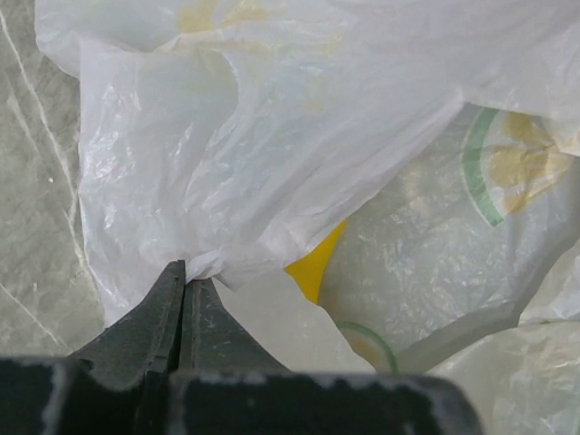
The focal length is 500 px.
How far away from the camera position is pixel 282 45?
6.95 inches

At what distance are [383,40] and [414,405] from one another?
18.2 cm

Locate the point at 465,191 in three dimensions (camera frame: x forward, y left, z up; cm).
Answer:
(28.0, -9.1, 1.4)

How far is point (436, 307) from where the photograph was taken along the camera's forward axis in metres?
0.286

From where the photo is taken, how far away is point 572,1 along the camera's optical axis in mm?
216

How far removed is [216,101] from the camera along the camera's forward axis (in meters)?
0.161

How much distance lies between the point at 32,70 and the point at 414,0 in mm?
195

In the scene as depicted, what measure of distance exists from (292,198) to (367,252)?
12.9 cm

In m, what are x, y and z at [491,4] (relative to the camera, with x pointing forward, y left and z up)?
(0.210, -0.079, 0.085)

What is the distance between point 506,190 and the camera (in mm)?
282

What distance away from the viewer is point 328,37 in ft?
0.609

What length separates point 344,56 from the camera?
0.602 ft

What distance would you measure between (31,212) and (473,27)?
235 mm

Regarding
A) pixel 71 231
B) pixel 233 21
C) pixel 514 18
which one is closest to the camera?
pixel 233 21

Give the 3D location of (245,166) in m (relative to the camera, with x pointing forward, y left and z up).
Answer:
(0.158, 0.014, 0.016)

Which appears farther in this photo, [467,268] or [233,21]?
[467,268]

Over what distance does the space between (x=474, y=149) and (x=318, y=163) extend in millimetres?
145

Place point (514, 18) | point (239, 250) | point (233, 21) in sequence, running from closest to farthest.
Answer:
1. point (239, 250)
2. point (233, 21)
3. point (514, 18)

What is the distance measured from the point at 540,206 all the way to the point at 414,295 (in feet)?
0.261

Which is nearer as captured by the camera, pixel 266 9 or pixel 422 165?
pixel 266 9

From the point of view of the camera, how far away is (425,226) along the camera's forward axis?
28.1cm

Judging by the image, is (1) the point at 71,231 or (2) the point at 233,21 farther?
(1) the point at 71,231

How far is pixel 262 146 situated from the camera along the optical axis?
16.0 cm
